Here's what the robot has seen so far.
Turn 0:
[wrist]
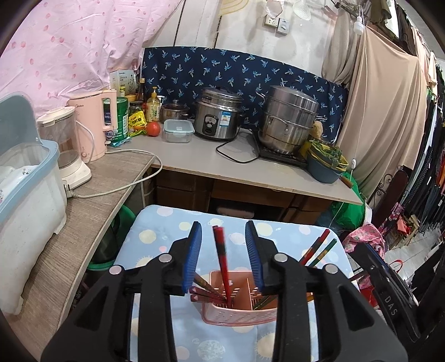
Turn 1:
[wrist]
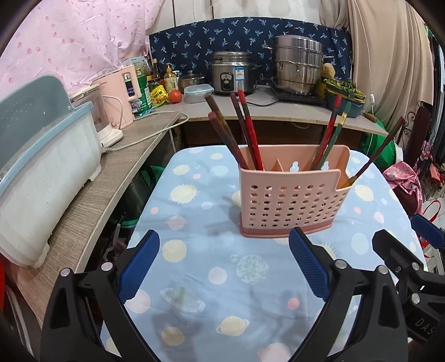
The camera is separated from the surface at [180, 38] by 85 cm.
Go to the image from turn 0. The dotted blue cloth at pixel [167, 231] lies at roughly 43 cm from the camera.
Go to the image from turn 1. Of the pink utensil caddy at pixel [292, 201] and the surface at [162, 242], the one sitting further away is the surface at [162, 242].
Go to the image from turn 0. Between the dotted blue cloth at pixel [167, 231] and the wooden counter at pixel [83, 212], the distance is 24 cm.
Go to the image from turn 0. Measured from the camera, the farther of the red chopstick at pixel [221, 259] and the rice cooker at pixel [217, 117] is the rice cooker.
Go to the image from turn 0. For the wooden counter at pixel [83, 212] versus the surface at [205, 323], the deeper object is the wooden counter at pixel [83, 212].
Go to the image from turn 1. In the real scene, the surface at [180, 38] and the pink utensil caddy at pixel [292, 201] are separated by 125 cm, point to point.
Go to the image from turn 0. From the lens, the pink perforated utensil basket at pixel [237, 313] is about 19 cm away.
